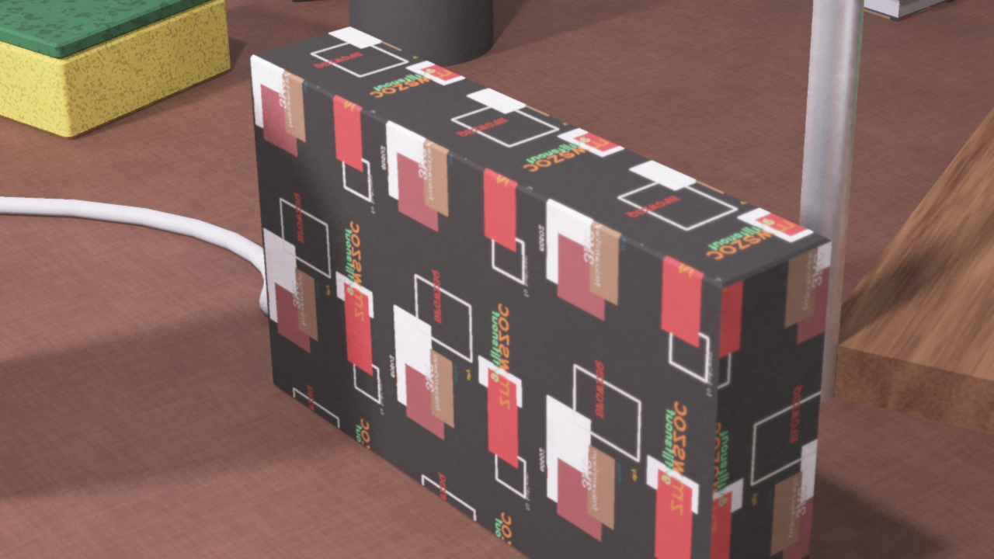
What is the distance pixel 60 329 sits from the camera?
2.027ft

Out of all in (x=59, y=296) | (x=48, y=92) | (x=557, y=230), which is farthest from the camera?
(x=48, y=92)

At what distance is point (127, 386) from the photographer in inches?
23.09

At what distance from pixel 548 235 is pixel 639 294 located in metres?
0.031

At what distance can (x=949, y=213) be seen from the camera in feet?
2.112

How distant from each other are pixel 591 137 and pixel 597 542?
9.8 cm

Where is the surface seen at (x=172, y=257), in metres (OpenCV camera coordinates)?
(-0.108, -0.007, 0.661)

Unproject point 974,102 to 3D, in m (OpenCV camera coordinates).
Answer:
(0.185, -0.069, 0.770)

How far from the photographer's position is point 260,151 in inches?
21.61

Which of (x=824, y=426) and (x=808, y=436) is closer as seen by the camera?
(x=808, y=436)

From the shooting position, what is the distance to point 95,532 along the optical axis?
1.706 ft

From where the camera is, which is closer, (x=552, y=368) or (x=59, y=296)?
(x=552, y=368)

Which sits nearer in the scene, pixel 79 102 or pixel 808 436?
pixel 808 436

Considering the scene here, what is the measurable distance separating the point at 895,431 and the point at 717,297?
160 mm

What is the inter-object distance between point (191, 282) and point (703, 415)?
10.11 inches

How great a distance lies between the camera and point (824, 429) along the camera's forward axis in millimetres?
560

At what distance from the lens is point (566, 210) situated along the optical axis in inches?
17.72

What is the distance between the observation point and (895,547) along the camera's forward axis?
1.672 feet

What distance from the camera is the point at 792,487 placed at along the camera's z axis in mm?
459

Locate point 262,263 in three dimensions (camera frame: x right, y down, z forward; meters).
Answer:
(-0.076, -0.005, 0.645)

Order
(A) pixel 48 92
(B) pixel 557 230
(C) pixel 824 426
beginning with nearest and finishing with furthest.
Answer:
(B) pixel 557 230, (C) pixel 824 426, (A) pixel 48 92

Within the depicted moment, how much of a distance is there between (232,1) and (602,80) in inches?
7.39
